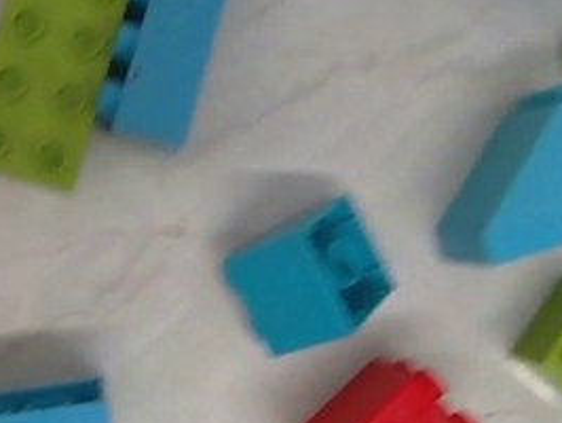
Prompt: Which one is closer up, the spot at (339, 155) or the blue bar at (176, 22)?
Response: The blue bar at (176, 22)

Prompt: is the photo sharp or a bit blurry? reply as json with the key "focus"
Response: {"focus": "a bit blurry"}

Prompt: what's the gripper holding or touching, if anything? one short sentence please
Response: no gripper is visible in the photo, so it can't be seen holding or touching anything.

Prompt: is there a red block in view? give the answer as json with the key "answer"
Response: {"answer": "yes"}

